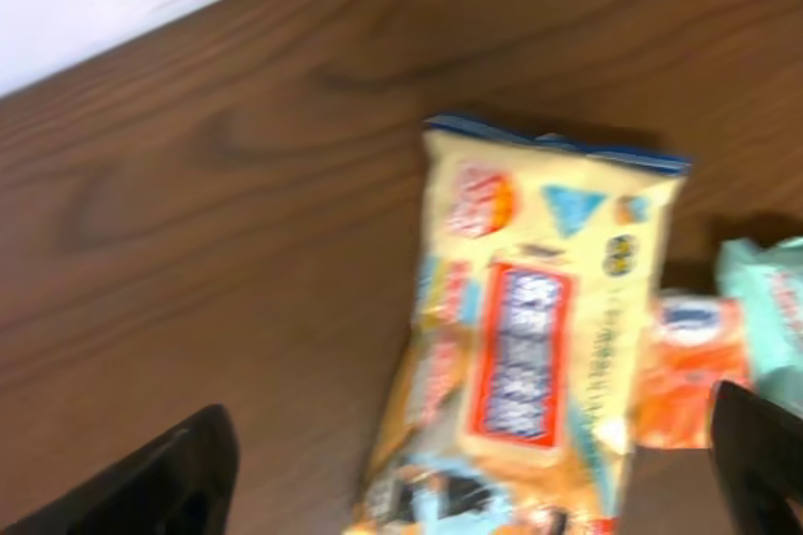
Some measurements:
how far sideways is the teal pack near (797, 282) from the tool tip
A rough figure will do. Spell it out.
Seventeen centimetres to the right
How far is the packet near (502, 450) displaced sideways from the gripper fingers? A rough figure will do. Spell it out.
Two centimetres to the right
So how far away from us is the packet near (502, 450) in this picture? A rough figure will do. Spell it out.
Twenty-three centimetres
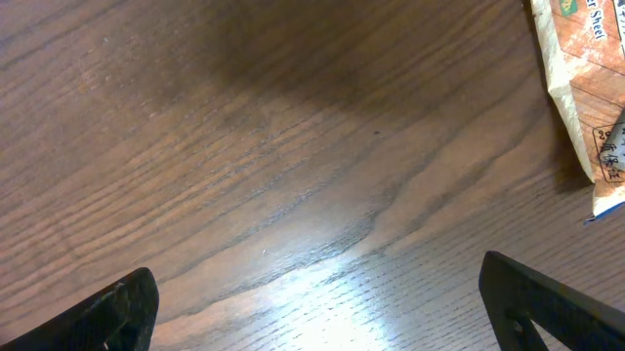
how far sideways is the packet near (580, 24) from the tool tip
A rough figure will do. Spell it out.
Twelve centimetres to the right
So how far away from us is the packet near (580, 24) in this picture? A rough figure will do. Spell it out.
Fourteen centimetres
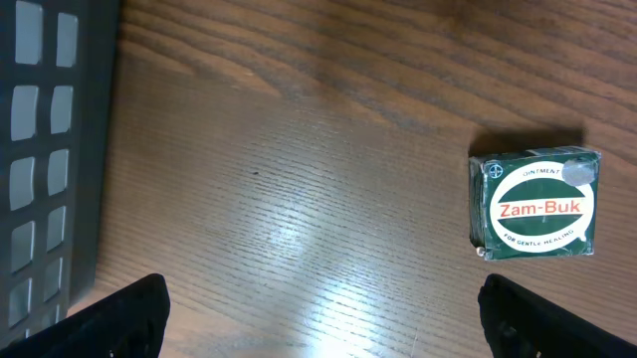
how far sideways is the teal pack near (531, 185) from the tool tip
A rough figure will do. Spell it out.
Twelve centimetres to the right
So how far away from us is the teal pack near (531, 185) in this picture? A rough figure will do. Spell it out.
Eighteen centimetres
